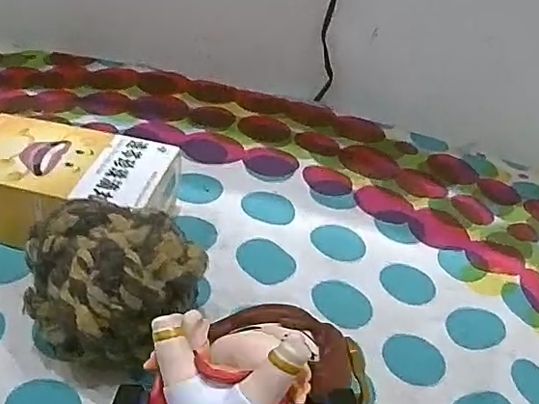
Would the brown knitted ball be on the right or left hand side of a person looking over the camera's shoulder? Answer: left
Should a centred tool travel away from or towards the right side of the frame to grab the brown knitted ball? Answer: away from
